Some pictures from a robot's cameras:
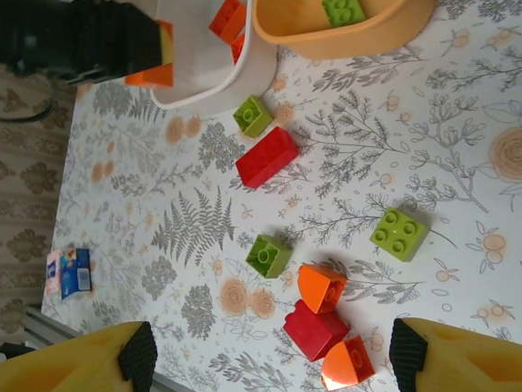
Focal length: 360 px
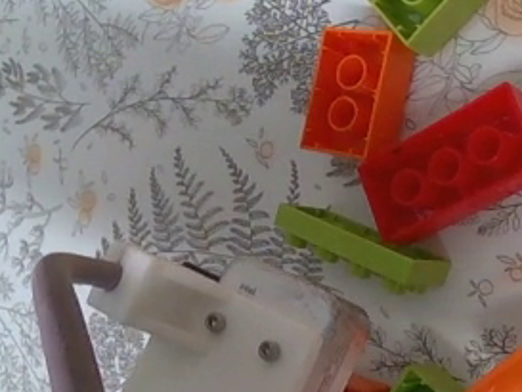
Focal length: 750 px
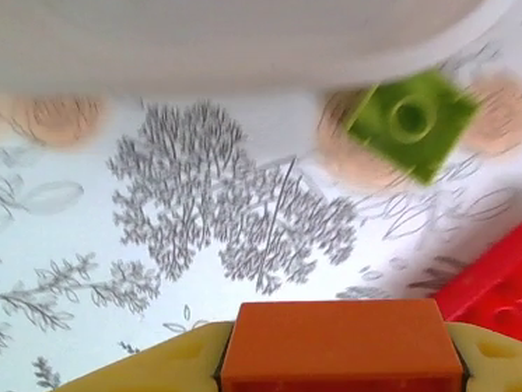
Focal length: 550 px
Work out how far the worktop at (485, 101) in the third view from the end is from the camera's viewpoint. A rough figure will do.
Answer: 26 cm
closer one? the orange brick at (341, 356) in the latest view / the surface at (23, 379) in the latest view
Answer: the orange brick at (341, 356) in the latest view
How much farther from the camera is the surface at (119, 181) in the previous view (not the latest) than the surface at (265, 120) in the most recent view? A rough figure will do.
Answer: 22 cm
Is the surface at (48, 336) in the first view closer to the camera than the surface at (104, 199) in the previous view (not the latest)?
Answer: no
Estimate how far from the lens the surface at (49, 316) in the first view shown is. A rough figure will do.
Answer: 66 cm
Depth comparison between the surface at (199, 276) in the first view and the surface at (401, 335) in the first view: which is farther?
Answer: the surface at (199, 276) in the first view
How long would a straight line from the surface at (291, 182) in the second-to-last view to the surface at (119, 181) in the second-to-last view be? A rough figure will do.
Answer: 11 cm
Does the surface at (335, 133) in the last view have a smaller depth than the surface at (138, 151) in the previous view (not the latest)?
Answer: yes
